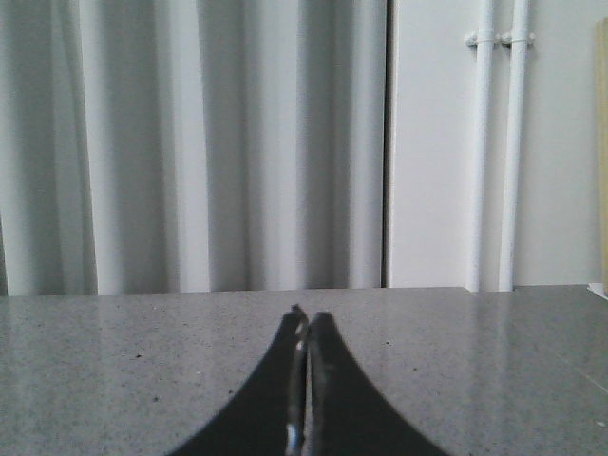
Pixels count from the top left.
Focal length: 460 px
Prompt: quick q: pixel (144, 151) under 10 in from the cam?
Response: No.

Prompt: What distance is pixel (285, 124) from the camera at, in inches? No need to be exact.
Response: Approx. 26 in.

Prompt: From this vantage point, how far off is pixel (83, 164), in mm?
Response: Approx. 655 mm.

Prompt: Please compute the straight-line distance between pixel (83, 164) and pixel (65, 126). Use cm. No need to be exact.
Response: Approx. 6 cm.

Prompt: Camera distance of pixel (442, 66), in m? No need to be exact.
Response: Approx. 0.65 m.

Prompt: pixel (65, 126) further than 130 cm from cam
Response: No.

